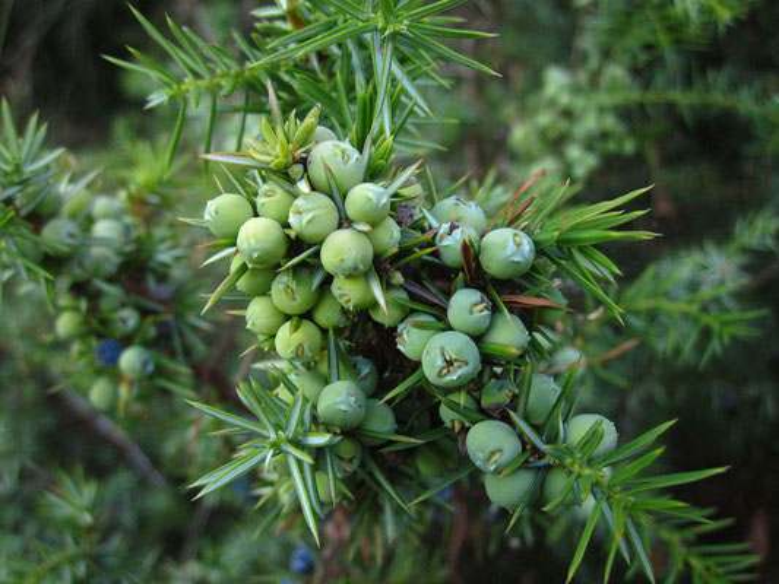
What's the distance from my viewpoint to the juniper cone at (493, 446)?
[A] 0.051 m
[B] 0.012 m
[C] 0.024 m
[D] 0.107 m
[D]
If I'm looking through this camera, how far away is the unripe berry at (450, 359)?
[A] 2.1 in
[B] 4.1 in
[B]
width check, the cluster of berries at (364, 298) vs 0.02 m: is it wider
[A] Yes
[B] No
[A]
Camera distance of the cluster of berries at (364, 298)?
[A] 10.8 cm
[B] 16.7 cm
[A]
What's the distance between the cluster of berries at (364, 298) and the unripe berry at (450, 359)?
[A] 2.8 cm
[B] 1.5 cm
[B]
